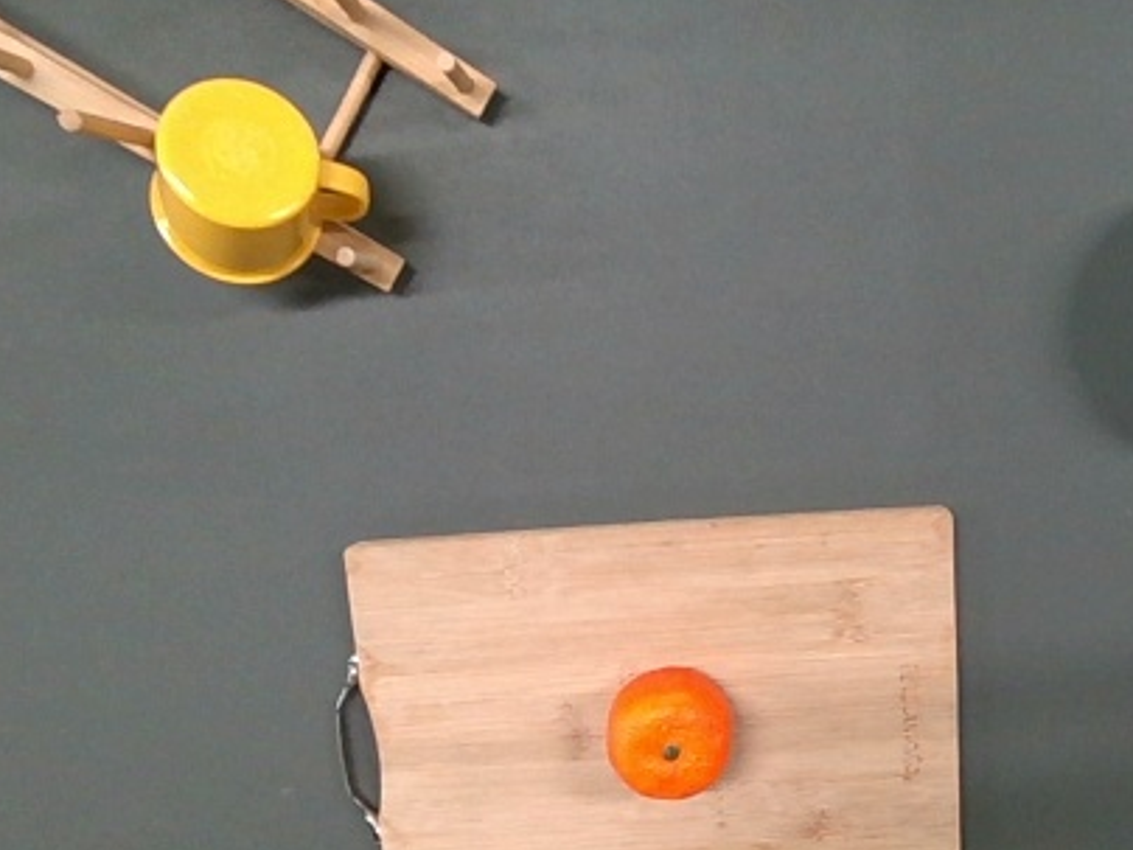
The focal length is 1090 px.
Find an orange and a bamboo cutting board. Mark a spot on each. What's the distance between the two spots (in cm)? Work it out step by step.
Orange: at (671, 722), depth ≈ 55.2 cm
Bamboo cutting board: at (497, 643), depth ≈ 60.2 cm
Difference across the image ≈ 10.5 cm
Depth difference = 60.2 - 55.2 = 5.0 cm
Straight-line distance = √(difference across the image² + depth difference²) = √(10.5² + 5.0²) = 11.6 cm
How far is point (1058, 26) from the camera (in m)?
0.554
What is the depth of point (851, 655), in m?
0.600
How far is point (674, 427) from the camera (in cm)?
59.0
